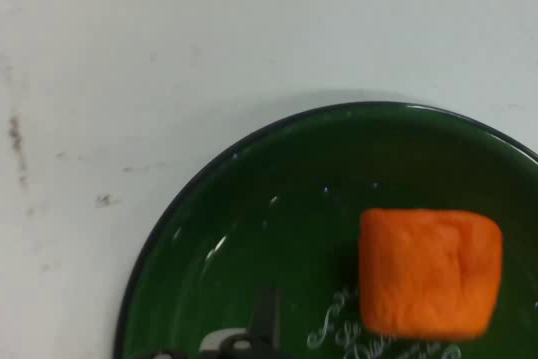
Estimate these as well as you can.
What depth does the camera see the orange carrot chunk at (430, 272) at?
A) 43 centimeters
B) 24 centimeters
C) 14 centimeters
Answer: B
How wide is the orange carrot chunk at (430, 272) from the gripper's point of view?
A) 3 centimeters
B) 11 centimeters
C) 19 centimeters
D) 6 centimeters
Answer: D
